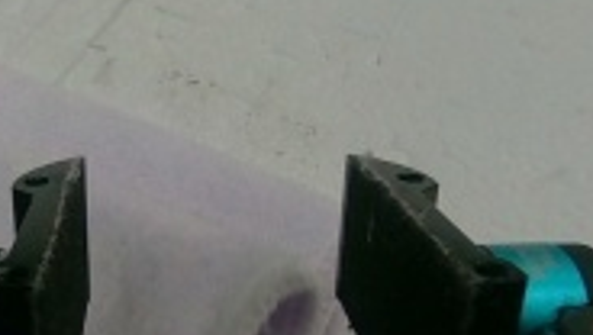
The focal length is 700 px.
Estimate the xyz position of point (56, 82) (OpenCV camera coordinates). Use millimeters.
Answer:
(-67, -24, 189)

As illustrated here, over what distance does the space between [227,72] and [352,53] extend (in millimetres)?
34

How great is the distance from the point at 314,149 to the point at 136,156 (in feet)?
0.144

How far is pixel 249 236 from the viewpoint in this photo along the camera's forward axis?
0.148 meters

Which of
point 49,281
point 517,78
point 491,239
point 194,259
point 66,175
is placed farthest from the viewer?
point 517,78

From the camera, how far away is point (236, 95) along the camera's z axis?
0.618 feet

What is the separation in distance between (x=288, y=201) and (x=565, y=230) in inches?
2.35

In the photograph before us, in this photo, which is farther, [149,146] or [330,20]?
[330,20]

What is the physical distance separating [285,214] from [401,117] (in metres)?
0.041

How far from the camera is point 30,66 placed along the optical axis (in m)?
0.193

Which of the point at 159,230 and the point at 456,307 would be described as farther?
the point at 159,230

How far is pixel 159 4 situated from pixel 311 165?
73 millimetres

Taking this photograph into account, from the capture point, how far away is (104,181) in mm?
166

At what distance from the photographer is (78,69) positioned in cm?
19.3

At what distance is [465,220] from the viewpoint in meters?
0.168

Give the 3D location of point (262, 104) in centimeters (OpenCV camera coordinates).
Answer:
(-0.9, -1.6, 18.6)

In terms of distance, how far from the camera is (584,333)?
2.89 inches

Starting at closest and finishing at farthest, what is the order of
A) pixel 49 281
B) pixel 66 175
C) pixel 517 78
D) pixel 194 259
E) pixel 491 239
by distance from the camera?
pixel 49 281 < pixel 66 175 < pixel 194 259 < pixel 491 239 < pixel 517 78

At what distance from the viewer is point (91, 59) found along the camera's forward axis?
19.5 cm

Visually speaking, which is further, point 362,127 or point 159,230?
point 362,127

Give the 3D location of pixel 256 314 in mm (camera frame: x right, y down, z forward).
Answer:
(-7, 26, 125)

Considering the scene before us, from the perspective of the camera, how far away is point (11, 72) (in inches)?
7.50

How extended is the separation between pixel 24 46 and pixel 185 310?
113 millimetres
